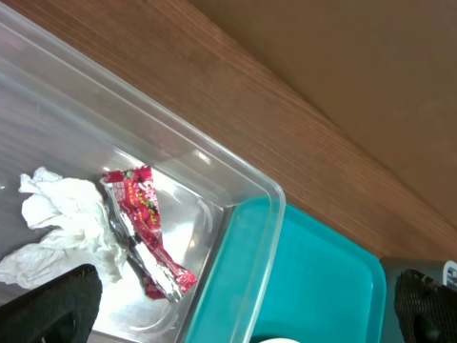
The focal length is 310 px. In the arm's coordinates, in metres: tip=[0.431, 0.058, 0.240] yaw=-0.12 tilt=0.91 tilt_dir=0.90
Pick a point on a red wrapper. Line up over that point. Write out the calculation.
Red wrapper: at (130, 181)
Spot straight below the gripper: (106, 266)
Gap right in the picture: about 0.010 m
Gap up in the picture: about 0.078 m
Picture right, in the arm's axes = (cos(yaw), sin(yaw)) = (cos(-0.12), sin(-0.12)) = (0.993, -0.120)
Picture up, in the arm's axes = (-sin(yaw), cos(yaw)) = (0.120, 0.993)
Move = gap right * picture right + gap up * picture up = 0.010 * (0.993, -0.120) + 0.078 * (0.120, 0.993) = (0.019, 0.076) m
Goal = tip + move = (0.431, 0.058) + (0.019, 0.076) = (0.450, 0.134) m
Distance to move = sqrt(0.019^2 + 0.076^2) = 0.078 m
Already lined up (within 0.02 m)? 0.078 >= 0.02, so no
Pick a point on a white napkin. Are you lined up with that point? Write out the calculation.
White napkin: at (63, 205)
Spot straight below the gripper: (106, 266)
Gap right in the picture: about -0.042 m
Gap up in the picture: about 0.051 m
Picture right, in the arm's axes = (cos(yaw), sin(yaw)) = (cos(-0.12), sin(-0.12)) = (0.993, -0.120)
Picture up, in the arm's axes = (-sin(yaw), cos(yaw)) = (0.120, 0.993)
Move = gap right * picture right + gap up * picture up = -0.042 * (0.993, -0.120) + 0.051 * (0.120, 0.993) = (-0.036, 0.056) m
Goal = tip + move = (0.431, 0.058) + (-0.036, 0.056) = (0.395, 0.114) m
Distance to move = sqrt((-0.036)^2 + 0.056^2) = 0.067 m
Lined up (within 0.02 m)? 0.067 >= 0.02, so no
